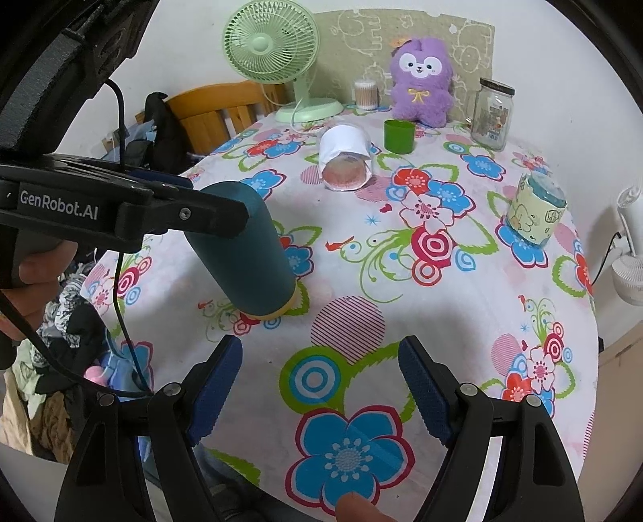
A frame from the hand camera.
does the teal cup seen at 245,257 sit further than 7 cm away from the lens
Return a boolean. True
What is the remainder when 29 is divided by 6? The remainder is 5
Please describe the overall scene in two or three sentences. A black gripper is held over a table covered with a white cloth printed with colorful flowers. Several cups, a glass jar, a purple plush toy and a green fan are arranged on the table. A wooden chair stands behind the table, and a pile of clothes lies to the left.
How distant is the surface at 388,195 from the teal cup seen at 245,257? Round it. 21 cm
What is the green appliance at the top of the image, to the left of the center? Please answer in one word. Fan
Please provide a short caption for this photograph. Gripper above a floral-covered table
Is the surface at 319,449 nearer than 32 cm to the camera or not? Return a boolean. True
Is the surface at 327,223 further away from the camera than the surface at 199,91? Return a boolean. False
